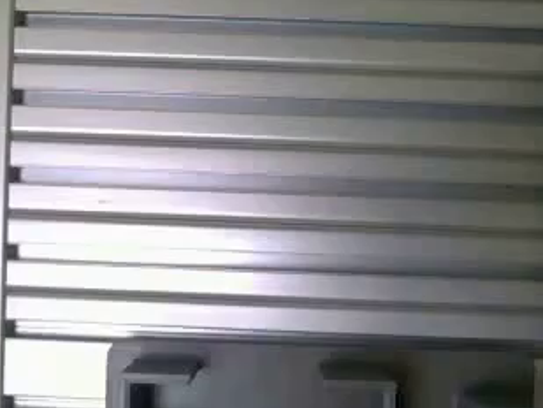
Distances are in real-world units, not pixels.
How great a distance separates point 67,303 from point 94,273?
0.068 feet

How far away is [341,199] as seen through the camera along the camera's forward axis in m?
0.359

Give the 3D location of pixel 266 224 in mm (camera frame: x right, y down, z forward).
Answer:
(-3, 11, 358)

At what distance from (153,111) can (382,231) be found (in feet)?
0.433

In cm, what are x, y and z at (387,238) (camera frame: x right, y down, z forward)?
(5.9, 1.8, 35.7)

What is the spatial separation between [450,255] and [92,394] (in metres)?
0.199

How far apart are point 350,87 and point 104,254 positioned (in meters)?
0.152

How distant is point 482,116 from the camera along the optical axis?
361mm

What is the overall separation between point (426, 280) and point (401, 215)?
3.6 cm

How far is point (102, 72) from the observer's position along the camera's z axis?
1.187 ft

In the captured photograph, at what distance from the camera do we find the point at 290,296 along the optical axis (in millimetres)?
355

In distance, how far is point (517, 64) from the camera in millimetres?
363

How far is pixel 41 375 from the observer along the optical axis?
35.2 cm

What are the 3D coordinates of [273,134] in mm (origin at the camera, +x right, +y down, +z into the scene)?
(1, -35, 361)

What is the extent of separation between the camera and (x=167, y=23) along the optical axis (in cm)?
36.7

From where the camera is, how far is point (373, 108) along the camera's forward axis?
362 millimetres

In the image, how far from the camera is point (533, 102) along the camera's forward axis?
36.2cm

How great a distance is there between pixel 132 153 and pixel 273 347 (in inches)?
4.81
